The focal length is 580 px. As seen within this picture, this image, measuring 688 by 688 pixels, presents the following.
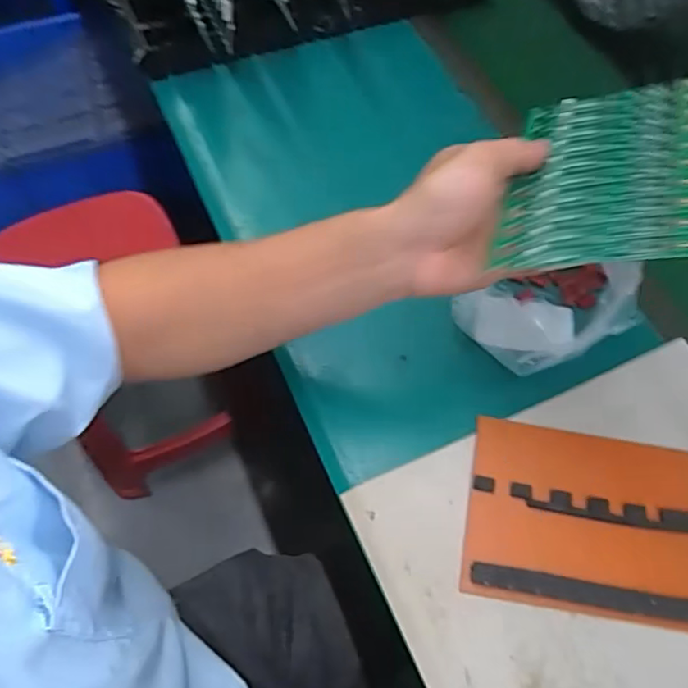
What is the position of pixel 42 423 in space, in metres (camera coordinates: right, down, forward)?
(-0.169, 0.046, 0.345)

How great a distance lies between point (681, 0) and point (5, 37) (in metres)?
1.326

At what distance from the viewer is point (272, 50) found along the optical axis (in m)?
0.694

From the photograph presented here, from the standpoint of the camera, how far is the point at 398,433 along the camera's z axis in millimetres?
442

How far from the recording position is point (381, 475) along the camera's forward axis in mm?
414

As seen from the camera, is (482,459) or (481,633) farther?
(482,459)

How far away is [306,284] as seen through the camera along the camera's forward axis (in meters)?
0.363

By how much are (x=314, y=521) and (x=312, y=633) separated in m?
0.670

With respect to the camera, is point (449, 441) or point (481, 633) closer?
point (481, 633)

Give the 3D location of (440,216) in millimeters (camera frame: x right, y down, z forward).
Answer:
(54, -70, 323)

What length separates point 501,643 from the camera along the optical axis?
1.147ft

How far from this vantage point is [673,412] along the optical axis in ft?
1.392

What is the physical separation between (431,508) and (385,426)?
76 millimetres

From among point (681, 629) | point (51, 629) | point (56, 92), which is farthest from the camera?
point (56, 92)

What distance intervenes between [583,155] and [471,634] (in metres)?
0.311

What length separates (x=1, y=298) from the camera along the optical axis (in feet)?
1.078

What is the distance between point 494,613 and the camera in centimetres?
35.9

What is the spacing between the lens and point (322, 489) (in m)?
1.211

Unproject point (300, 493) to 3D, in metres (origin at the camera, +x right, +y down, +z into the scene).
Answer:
(-0.089, 0.318, 1.220)

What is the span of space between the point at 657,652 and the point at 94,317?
0.416 meters

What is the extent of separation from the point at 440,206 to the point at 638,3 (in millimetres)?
489

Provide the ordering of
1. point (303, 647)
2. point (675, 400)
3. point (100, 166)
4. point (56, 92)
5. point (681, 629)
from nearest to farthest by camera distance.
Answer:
point (681, 629)
point (675, 400)
point (303, 647)
point (100, 166)
point (56, 92)

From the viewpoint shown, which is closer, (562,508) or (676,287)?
(562,508)
